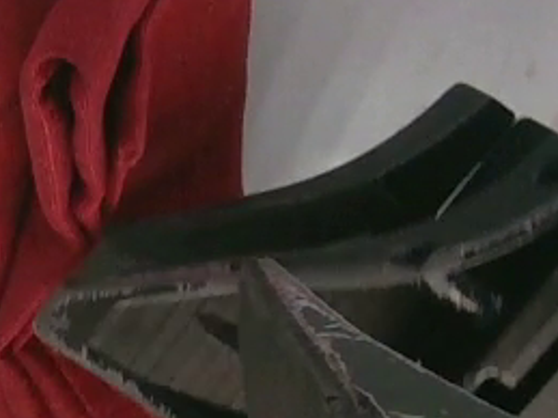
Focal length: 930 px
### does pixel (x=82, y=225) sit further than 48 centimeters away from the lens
No

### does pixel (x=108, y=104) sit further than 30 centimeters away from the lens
No

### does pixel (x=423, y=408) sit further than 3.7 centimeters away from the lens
Yes

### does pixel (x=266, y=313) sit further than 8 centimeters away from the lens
Yes

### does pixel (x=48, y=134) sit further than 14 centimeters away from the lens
Yes

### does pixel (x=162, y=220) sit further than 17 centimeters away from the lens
Yes

